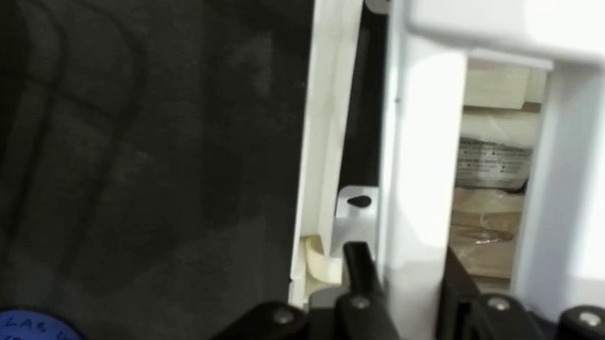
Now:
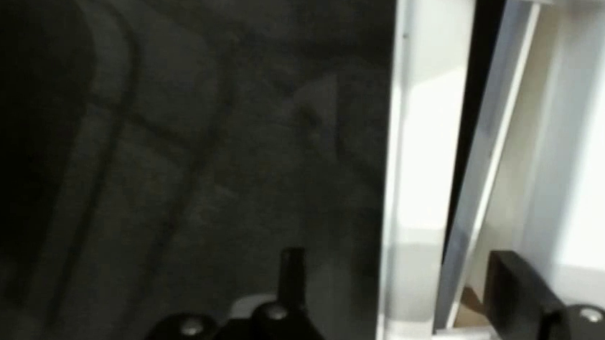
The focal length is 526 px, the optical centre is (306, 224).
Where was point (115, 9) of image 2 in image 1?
[45, 5]
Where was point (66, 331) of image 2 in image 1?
[14, 274]
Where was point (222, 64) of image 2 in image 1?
[135, 52]
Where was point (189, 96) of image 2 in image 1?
[110, 77]
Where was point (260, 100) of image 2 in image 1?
[168, 81]
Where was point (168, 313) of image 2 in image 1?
[101, 259]
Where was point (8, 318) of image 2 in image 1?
out of view
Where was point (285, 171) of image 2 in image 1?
[193, 139]
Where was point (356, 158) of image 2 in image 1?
[250, 130]
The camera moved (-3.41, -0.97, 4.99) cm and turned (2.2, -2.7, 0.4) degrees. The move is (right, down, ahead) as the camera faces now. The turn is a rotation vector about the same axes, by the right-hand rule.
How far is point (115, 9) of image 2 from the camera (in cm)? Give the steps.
In image 1: (45, 5)
Lens distortion: small
Without the rotation = (45, 5) rotated by (-2.2, 2.7, -0.4) degrees = (77, 34)
Disparity in x = 77 − 115 = -38 px
Pixels from centre = 77 − 306 = -229 px
Depth = (focal length × move right − pixels from centre × move ahead) ÷ disparity = (526 × (-3.41) − (-229) × 4.99) ÷ (-38) = (-1793.66 − (-1142.71)) ÷ (-38) = -650.95 ÷ (-38) = 17.1 cm
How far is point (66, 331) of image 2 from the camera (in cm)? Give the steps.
In image 1: (14, 274)
Lens distortion: small
Without the rotation = (14, 274) rotated by (-2.2, 2.7, -0.4) degrees = (45, 295)
Disparity in y = 295 − 331 = -36 px
Pixels from centre = 295 − 224 = 71 px
Depth = (focal length × move down − pixels from centre × move ahead) ÷ disparity = (526 × (-0.97) − 71 × 4.99) ÷ (-36) = (-510.22 − 354.29) ÷ (-36) = -864.51 ÷ (-36) = 24.0 cm
